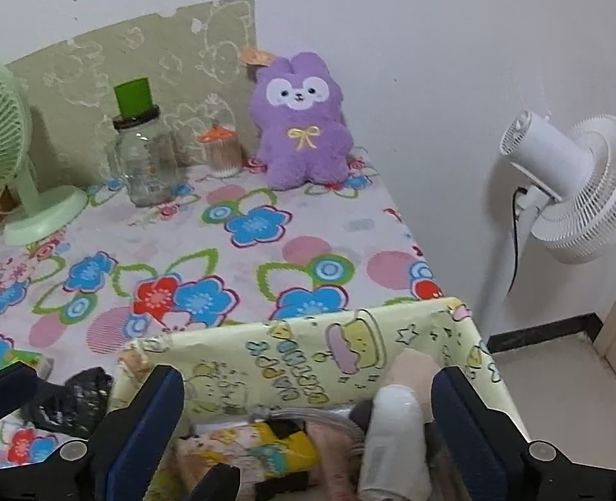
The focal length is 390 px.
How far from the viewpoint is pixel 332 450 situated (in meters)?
0.20

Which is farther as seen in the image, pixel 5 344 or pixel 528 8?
pixel 528 8

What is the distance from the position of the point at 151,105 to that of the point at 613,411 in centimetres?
144.1

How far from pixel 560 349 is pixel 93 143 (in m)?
1.47

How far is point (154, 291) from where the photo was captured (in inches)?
15.37

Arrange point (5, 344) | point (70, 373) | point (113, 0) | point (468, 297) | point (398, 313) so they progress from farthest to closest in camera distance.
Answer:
point (468, 297) → point (113, 0) → point (5, 344) → point (70, 373) → point (398, 313)

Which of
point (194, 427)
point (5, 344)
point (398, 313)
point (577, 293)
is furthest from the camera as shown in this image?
point (577, 293)

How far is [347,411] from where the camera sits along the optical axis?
9.54 inches

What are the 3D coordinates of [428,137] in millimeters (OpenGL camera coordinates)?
(225, 213, -686)

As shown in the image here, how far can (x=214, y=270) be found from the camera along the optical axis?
0.41 meters

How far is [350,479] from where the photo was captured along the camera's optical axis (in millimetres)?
190

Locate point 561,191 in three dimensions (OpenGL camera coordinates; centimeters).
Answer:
(43.2, 10.6, -55.7)

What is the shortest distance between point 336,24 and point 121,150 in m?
0.39

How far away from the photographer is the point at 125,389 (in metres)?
0.18

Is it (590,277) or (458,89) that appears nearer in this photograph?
(458,89)

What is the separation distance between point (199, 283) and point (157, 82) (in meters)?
0.39

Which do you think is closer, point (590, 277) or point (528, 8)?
point (528, 8)

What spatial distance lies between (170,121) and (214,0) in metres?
0.22

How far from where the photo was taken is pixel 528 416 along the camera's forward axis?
0.94m

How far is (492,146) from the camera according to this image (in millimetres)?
703

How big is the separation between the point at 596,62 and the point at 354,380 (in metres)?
0.85

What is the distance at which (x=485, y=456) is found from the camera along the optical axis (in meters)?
0.07

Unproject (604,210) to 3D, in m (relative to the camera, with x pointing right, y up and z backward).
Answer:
(0.449, 0.067, -0.463)
